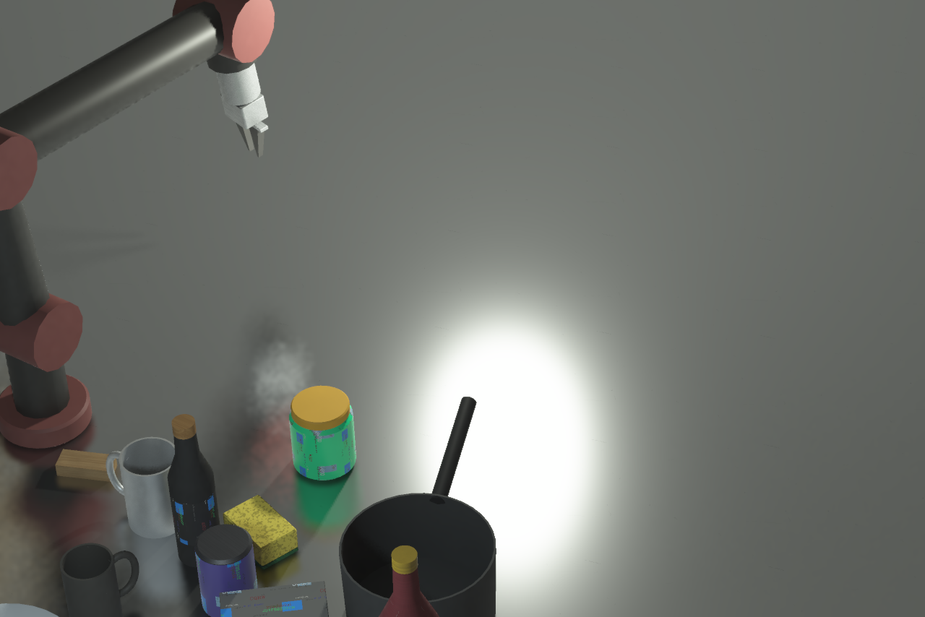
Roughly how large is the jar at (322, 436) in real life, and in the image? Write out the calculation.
Real size ≈ 13.0 cm
Endpoints: (318, 385), (326, 480)
Size in the image = √((326 − 318)² + (480 − 385)²) = 95 px
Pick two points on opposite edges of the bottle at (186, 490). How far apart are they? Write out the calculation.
Real size ≈ 5.8 cm
Endpoints: (170, 493), (214, 487)
Size in the image = √((214 − 170)² + (493 − 487)²) = 44 px
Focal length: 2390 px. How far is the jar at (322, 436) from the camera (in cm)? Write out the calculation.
Depth = focal length × real size ÷ size in the image = 2390 × 13.0 ÷ 95 = 327.1 cm
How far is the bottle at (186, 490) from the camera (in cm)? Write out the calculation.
Depth = focal length × real size ÷ size in the image = 2390 × 5.8 ÷ 44 = 315.0 cm
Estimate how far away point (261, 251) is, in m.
3.713
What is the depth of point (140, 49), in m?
3.310
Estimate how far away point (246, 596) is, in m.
3.026
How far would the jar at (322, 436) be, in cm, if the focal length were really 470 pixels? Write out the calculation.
Depth = focal length × real size ÷ size in the image = 470 × 13.0 ÷ 95 = 64.3 cm
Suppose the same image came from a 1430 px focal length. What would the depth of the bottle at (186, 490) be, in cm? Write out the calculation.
Depth = focal length × real size ÷ size in the image = 1430 × 5.8 ÷ 44 = 188.5 cm
